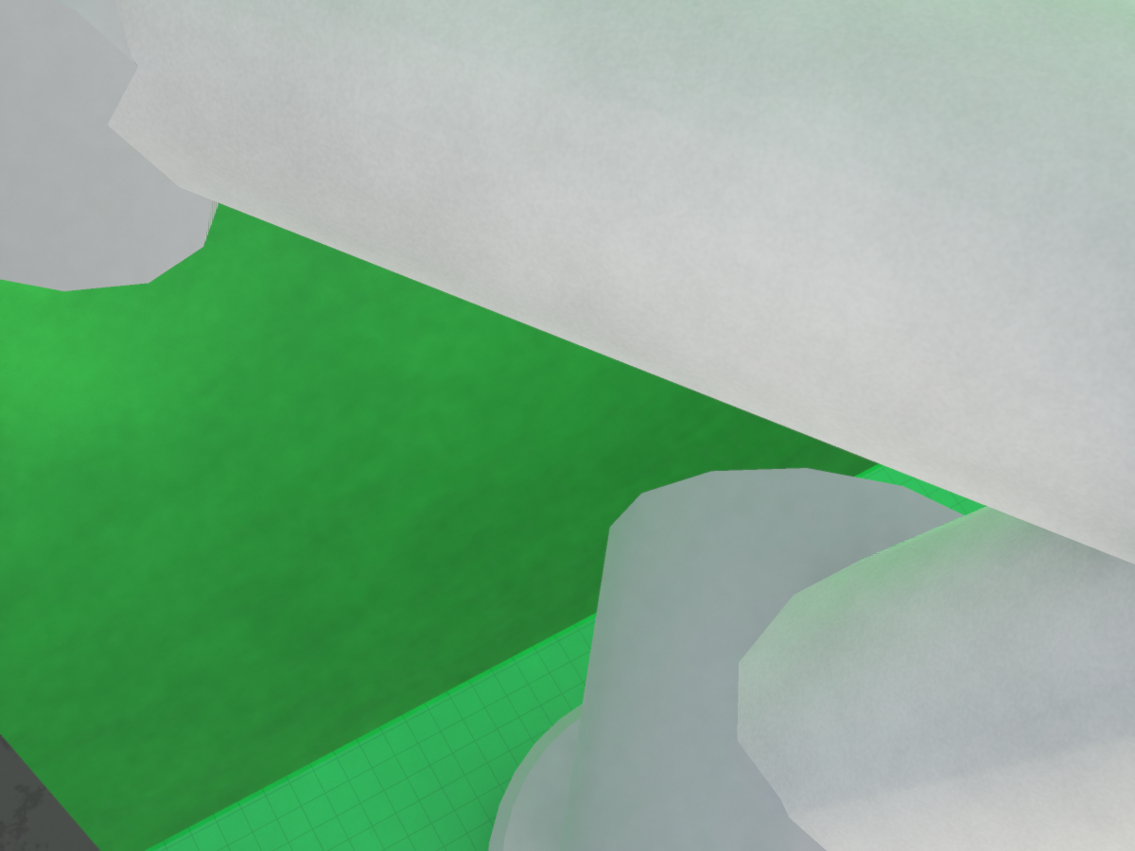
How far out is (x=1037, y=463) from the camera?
0.582 ft

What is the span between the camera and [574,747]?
0.423 metres

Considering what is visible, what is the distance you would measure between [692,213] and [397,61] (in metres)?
0.049

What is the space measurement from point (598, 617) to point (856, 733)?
0.292 feet

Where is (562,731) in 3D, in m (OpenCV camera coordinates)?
(-0.002, 0.092, 0.426)

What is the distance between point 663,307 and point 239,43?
7.6cm

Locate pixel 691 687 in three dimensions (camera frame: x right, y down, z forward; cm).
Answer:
(2.5, 5.2, 28.0)

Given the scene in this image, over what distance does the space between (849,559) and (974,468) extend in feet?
0.345

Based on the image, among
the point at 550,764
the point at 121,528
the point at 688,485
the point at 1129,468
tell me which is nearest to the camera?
the point at 1129,468

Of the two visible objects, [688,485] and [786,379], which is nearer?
[786,379]

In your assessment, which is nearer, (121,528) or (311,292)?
(311,292)

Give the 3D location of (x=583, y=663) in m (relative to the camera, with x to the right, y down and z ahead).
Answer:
(0.005, 0.079, 0.473)

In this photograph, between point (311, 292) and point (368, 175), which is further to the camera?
point (311, 292)

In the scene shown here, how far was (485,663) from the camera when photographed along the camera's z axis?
3.841ft

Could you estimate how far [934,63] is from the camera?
174 mm

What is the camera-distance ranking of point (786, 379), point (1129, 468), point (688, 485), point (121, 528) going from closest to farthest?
point (1129, 468)
point (786, 379)
point (688, 485)
point (121, 528)

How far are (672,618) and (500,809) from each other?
148 millimetres

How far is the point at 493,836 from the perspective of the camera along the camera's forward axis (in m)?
0.412

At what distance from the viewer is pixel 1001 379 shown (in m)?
0.172

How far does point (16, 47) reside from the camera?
0.735 feet

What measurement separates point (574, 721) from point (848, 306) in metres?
0.272

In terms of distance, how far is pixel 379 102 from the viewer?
0.203 meters

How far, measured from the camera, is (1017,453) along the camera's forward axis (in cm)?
17.8
